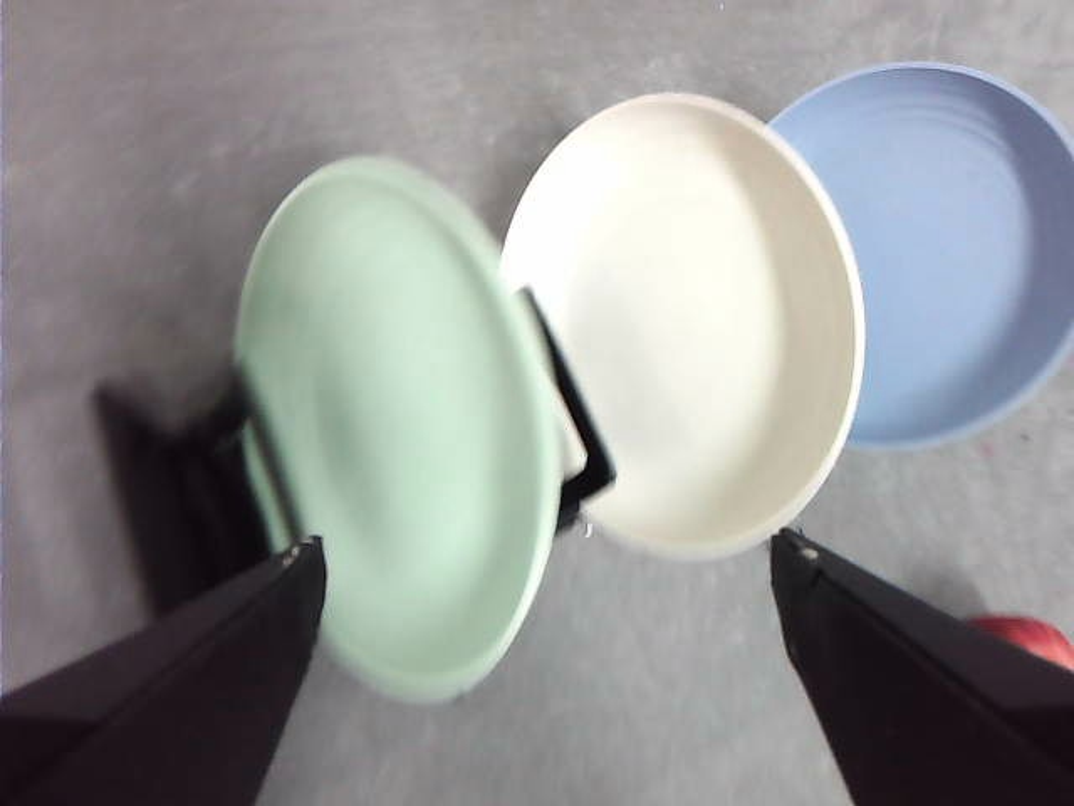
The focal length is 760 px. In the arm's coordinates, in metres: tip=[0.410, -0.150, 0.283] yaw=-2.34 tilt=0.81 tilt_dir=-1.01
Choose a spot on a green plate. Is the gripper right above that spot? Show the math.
Green plate: at (390, 356)
Where the gripper would land: (441, 655)
Offset right in the image ~ -0.029 m
Offset up in the image ~ 0.116 m
Image right, in the arm's axes = (cos(yaw), sin(yaw)) = (cos(-2.34), sin(-2.34)) = (-0.696, -0.718)
Image up, in the arm's axes = (-sin(yaw), cos(yaw)) = (0.718, -0.696)
Move = offset right * image right + offset up * image up = -0.029 * (-0.696, -0.718) + 0.116 * (0.718, -0.696) = (0.103, -0.060) m
Target = tip + move = (0.410, -0.150) + (0.103, -0.060) = (0.513, -0.210) m
Length of the move = sqrt(0.103**2 + (-0.060)**2) = 0.119 m
Lined up (within 0.02 m)? 0.119 >= 0.02, so no
